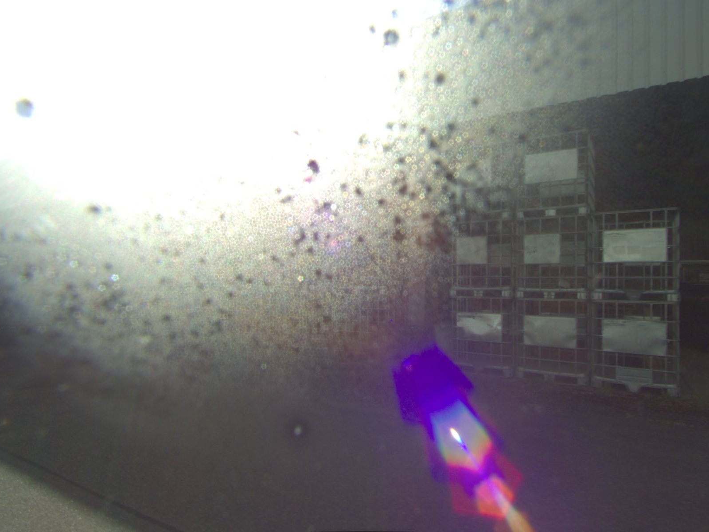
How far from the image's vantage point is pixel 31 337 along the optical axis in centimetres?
1130

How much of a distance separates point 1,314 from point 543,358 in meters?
20.1

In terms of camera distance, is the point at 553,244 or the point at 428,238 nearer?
the point at 553,244

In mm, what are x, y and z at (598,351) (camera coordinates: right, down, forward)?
(3617, 1222, 6348)

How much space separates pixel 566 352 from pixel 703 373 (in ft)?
7.22

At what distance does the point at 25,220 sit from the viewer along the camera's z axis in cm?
2767

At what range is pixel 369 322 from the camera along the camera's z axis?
9.40 m

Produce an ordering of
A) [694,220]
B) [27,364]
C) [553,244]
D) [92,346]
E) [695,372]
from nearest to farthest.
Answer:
[553,244]
[695,372]
[27,364]
[92,346]
[694,220]

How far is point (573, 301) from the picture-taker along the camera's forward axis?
7.45m

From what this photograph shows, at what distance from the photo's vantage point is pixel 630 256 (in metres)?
5.73

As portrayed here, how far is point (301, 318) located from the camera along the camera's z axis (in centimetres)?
864

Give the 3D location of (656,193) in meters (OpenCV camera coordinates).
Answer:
(9.55, -2.18, 13.62)

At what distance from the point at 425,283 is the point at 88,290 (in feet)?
42.8

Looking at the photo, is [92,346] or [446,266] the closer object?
[92,346]

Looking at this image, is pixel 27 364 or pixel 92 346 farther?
pixel 92 346

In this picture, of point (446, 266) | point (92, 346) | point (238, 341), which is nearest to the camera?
point (238, 341)

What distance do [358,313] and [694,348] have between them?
25.5 feet

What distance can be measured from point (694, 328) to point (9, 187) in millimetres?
21311

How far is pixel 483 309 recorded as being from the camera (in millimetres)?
7847

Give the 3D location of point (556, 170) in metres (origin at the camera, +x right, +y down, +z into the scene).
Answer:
(2.88, -1.31, 6.16)

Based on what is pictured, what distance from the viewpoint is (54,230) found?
102 feet

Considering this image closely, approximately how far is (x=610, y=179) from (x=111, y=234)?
94.8ft

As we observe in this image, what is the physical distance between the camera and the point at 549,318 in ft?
23.7
